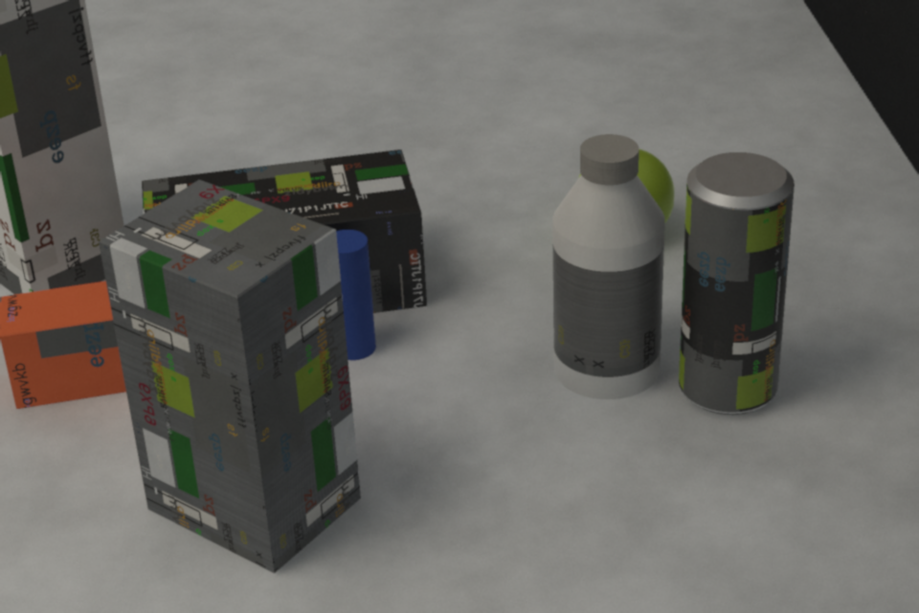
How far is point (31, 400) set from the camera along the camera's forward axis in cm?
93.9

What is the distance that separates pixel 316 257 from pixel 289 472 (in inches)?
4.23

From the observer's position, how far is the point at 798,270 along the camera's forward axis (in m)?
1.025

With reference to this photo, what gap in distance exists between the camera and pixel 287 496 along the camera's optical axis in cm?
81.2

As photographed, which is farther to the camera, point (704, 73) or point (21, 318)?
point (704, 73)

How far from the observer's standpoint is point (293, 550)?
831 millimetres

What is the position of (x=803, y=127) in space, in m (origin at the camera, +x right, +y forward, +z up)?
(0.234, 1.171, 0.122)

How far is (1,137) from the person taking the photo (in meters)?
0.955

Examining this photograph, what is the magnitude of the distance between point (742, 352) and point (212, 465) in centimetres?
27.7

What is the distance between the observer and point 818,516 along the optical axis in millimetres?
843

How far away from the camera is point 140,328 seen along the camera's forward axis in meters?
0.791

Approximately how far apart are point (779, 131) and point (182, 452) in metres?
0.527

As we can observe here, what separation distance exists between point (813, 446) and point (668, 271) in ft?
0.588

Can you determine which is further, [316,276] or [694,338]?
[694,338]

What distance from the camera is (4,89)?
94.4 cm

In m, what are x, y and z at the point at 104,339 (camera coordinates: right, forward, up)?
(-0.191, 0.928, -0.018)

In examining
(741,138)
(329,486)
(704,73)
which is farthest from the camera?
(704,73)
